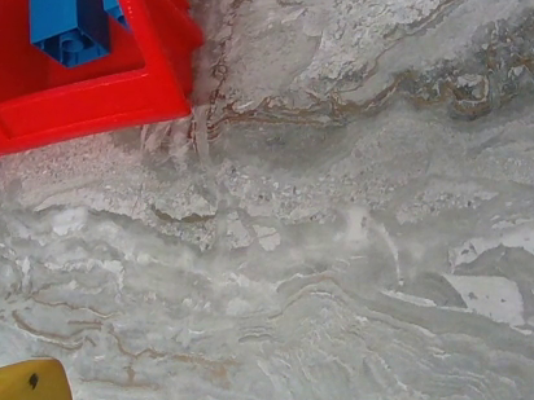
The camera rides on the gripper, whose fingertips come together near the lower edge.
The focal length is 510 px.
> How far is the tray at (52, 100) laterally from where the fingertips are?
left: 13.4 centimeters
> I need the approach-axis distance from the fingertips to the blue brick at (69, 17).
23.1 centimeters
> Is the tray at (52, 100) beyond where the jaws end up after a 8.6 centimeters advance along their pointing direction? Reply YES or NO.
YES
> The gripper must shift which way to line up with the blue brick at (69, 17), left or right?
left
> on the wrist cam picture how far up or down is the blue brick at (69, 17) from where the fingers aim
up: 3.9 centimeters
